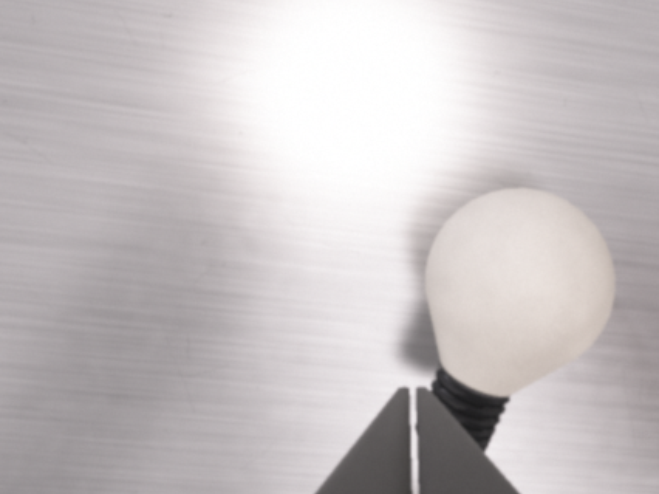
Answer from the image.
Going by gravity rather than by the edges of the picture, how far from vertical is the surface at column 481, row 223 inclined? about 22 deg
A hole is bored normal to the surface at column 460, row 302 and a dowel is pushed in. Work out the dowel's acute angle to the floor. about 39 deg
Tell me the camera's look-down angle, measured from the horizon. about 73 deg
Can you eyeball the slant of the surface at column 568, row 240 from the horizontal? about 45 deg
